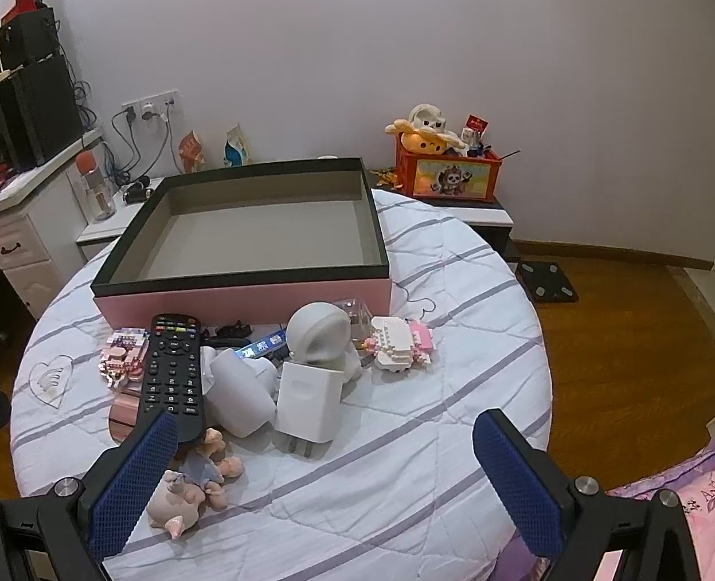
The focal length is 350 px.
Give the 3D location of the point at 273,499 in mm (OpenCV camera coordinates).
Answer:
(-52, 136, 196)

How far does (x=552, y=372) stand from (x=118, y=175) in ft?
5.985

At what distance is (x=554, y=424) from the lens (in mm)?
962

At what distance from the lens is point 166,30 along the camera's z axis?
83.6 centimetres

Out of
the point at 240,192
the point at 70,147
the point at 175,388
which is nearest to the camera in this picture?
the point at 175,388

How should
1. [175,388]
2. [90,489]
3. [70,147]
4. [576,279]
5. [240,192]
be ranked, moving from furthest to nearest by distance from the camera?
[576,279] > [70,147] > [240,192] > [175,388] > [90,489]

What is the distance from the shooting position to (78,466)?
0.620 ft

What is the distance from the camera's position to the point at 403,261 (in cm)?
37.7

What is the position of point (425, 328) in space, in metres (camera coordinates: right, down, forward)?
(0.056, 0.031, 0.287)

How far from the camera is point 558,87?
105.6 centimetres

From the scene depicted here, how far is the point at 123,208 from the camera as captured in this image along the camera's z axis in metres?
1.037

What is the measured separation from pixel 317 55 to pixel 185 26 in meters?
0.473

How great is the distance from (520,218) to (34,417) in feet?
5.587

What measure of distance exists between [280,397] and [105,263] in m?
0.234

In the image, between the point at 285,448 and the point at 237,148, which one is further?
the point at 237,148

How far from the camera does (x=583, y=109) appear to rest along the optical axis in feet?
3.624

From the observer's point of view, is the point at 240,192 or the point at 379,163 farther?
the point at 379,163

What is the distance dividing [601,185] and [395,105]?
41.81 inches

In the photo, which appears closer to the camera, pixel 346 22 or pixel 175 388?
pixel 175 388

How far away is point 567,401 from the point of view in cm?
102.3

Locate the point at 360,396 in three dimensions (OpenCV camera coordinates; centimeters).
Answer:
(0.3, 8.0, 25.8)

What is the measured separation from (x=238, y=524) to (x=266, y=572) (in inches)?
1.49

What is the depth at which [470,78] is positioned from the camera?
1060 mm
